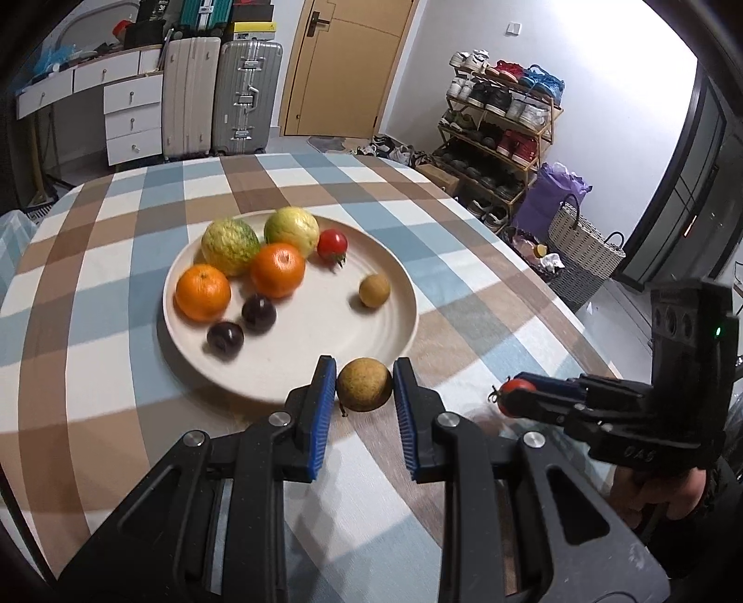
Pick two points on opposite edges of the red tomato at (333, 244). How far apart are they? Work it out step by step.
Physical size ≈ 3.4 cm
Opposite edges: (328, 261), (338, 230)
Apparent size = √((338 − 328)² + (261 − 230)²) = 33 px
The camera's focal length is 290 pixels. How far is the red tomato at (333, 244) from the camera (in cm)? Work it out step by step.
Distance = focal length × physical size / apparent size = 290 × 3.4 / 33 = 29.9 cm
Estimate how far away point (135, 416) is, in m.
0.138
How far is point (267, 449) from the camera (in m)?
0.064
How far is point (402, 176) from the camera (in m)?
0.575
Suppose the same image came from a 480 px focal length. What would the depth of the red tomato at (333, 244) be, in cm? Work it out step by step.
Distance = focal length × physical size / apparent size = 480 × 3.4 / 33 = 49.5 cm
